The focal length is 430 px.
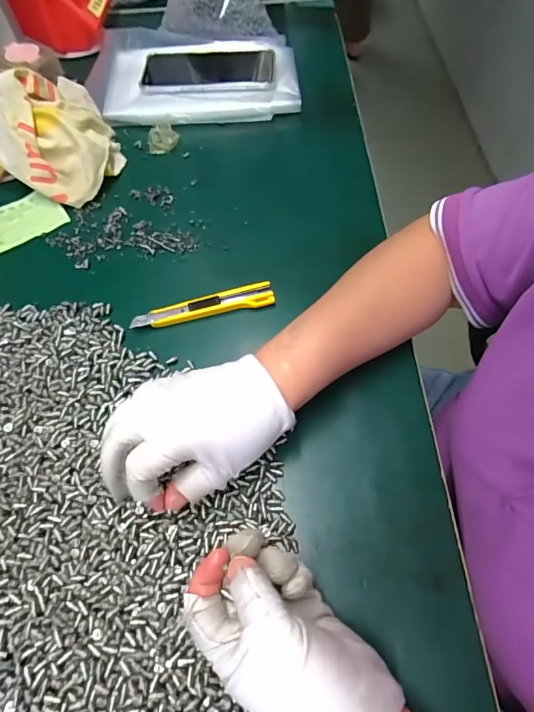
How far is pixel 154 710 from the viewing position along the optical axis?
9.85 inches

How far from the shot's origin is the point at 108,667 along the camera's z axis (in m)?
0.261

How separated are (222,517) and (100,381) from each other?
0.508ft

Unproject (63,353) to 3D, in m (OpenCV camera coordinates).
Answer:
(-0.177, -0.002, 0.380)

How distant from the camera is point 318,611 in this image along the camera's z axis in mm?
254

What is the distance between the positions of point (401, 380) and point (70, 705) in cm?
30.6

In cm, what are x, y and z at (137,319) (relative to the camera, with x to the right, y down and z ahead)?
(-11.6, -3.3, 38.9)

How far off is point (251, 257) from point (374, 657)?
336 mm

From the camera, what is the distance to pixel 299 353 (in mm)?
303

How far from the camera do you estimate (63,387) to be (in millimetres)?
364

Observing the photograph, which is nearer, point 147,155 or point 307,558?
point 307,558

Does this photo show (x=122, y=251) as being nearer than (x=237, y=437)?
No

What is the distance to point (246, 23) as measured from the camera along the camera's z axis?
0.577 meters

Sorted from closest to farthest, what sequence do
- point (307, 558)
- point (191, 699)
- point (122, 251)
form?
1. point (191, 699)
2. point (307, 558)
3. point (122, 251)

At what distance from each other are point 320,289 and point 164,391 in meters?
0.182

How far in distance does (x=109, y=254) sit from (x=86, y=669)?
0.345 metres

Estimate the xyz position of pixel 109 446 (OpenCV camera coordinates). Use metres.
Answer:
(-0.102, 0.059, 0.282)

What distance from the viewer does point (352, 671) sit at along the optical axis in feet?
0.676

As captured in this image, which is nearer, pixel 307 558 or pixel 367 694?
pixel 367 694

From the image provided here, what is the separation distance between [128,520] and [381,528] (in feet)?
0.590

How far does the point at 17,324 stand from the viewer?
395mm

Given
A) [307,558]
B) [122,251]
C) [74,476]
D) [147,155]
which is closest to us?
[307,558]

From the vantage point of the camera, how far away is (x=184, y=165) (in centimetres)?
49.9
